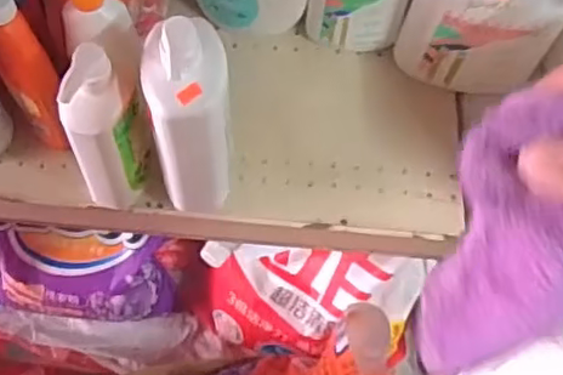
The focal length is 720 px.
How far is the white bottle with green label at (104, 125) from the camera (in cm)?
69.7
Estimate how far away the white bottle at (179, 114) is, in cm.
67.2
